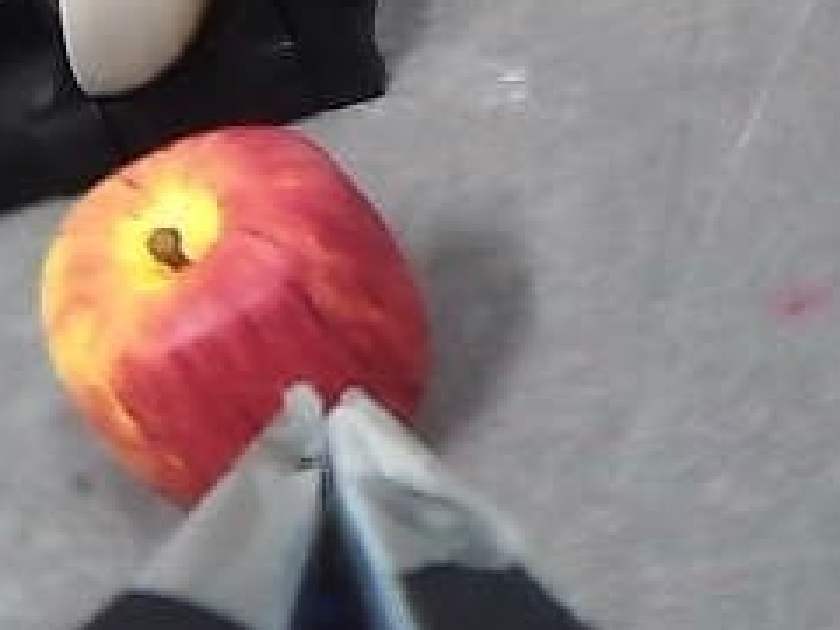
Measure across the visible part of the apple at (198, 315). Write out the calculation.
Physical size: about 6.7 cm
Edge pixels: (56, 371), (392, 241)
Apparent size = sqrt((392 - 56)^2 + (371 - 241)^2) = 360 px
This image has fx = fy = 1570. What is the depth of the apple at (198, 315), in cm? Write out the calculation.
Depth = focal length * physical size / apparent size = 1570 * 6.7 / 360 = 29.2 cm
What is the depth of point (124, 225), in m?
0.30
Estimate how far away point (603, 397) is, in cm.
30.1
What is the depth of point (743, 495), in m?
0.27
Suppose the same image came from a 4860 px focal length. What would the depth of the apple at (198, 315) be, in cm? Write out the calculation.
Depth = focal length * physical size / apparent size = 4860 * 6.7 / 360 = 90.5 cm
